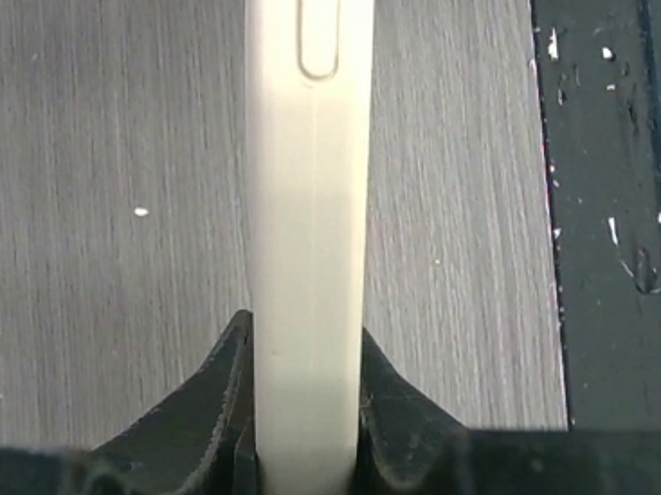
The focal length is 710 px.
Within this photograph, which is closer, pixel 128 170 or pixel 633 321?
pixel 128 170

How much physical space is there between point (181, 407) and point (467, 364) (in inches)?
9.83

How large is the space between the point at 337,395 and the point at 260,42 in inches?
1.47

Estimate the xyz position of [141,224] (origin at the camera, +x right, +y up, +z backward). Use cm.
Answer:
(-8.2, 1.0, -30.5)

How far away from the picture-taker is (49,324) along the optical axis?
29.5cm

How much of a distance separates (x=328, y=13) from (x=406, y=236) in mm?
263

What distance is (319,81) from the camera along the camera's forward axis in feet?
0.219

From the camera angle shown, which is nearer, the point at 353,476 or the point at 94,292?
the point at 353,476

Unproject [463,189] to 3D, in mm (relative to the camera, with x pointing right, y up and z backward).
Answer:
(62, 27, -332)

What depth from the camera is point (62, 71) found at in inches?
11.97

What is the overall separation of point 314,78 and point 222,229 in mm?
249

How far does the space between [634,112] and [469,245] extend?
11.0 centimetres

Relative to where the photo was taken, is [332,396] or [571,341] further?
[571,341]

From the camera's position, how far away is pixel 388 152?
1.072 feet

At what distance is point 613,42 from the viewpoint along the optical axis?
13.83 inches

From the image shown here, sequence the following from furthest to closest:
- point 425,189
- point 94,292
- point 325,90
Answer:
point 425,189 → point 94,292 → point 325,90

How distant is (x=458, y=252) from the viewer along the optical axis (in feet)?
1.080

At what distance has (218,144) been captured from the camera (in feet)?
1.028

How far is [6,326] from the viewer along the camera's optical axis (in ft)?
0.957

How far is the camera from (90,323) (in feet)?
0.977

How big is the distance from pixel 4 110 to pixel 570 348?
0.276m

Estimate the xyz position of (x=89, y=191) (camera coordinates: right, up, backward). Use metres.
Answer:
(-0.104, 0.024, -0.302)

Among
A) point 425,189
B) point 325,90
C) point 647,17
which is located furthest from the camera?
point 647,17
